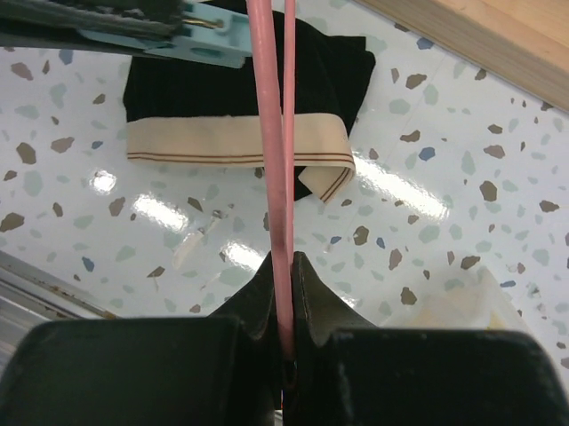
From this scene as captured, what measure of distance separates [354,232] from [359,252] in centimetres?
2.1

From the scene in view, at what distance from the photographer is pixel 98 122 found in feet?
1.045

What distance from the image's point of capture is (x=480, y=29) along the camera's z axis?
10.79 inches

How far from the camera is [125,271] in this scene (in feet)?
1.095

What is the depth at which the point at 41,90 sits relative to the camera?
12.38 inches

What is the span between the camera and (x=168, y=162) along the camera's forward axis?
0.322 metres

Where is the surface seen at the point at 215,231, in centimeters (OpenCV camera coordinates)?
(-7.2, 1.2, 33.2)

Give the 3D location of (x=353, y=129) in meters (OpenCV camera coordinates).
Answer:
(0.057, -0.083, 0.325)

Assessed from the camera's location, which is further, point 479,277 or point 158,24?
point 479,277

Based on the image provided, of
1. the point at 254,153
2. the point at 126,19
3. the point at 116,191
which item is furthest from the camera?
the point at 116,191

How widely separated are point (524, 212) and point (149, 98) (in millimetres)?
364

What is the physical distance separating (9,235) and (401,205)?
0.373 meters

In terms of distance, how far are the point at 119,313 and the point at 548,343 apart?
43.0 centimetres

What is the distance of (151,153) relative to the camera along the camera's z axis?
317mm

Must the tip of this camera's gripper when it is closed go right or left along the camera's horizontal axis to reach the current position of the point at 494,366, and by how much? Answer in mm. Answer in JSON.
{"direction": "right", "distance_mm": 19}

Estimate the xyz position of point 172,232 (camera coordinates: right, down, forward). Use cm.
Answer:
(-11.3, 1.3, 33.1)

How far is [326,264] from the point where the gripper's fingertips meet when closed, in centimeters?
19.3

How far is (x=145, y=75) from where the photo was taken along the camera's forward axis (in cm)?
29.4

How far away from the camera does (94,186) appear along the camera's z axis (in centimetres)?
32.5

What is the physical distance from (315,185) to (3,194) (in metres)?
0.291

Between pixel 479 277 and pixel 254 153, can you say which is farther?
pixel 479 277

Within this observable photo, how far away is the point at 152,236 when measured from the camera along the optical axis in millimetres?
331

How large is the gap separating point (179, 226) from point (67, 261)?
11.4 cm

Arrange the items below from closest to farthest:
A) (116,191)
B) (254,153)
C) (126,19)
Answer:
(126,19) < (254,153) < (116,191)

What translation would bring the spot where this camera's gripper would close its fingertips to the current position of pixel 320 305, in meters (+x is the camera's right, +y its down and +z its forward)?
(0.009, 0.004, -0.062)

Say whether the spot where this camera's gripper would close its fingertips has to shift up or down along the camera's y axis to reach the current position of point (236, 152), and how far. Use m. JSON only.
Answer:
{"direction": "up", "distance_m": 0.076}

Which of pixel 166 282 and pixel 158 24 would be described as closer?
pixel 158 24
